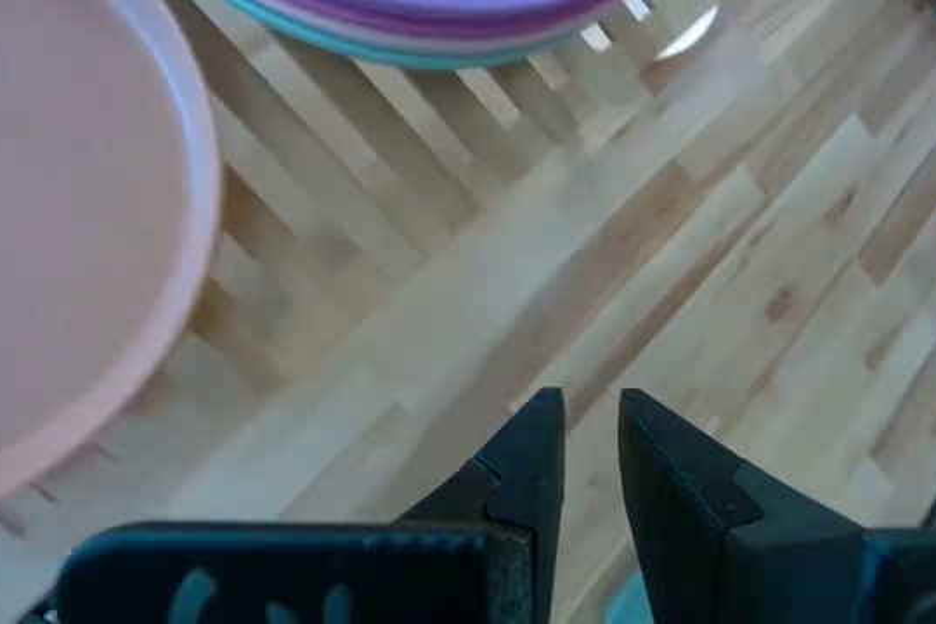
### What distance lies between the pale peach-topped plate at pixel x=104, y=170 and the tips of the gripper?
6.3 inches

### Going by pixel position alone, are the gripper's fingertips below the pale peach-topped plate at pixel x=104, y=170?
yes

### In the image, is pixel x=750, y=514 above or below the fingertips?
below

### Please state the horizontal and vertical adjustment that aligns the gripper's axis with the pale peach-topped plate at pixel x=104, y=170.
left by 5.5 inches, then up by 1.6 inches

